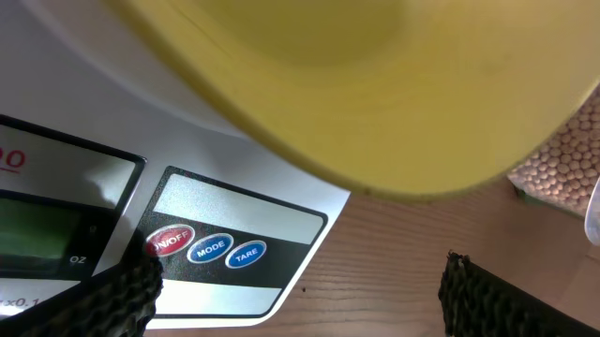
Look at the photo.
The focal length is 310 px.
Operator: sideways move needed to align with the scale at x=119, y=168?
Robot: 4.6 centimeters left
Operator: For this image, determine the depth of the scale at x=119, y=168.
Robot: 7.8 centimeters
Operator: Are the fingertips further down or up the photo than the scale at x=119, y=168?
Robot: down
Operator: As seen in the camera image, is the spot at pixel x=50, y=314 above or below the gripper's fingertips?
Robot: below
